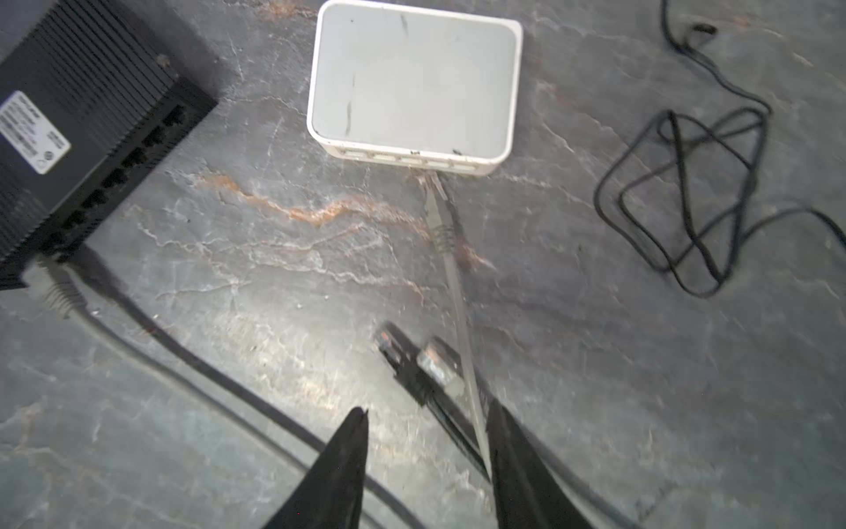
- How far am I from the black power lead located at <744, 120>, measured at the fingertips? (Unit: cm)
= 24.0
